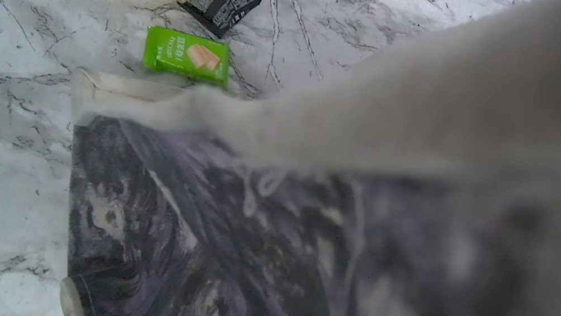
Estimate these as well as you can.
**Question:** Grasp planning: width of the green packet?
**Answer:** around 0.043 meters

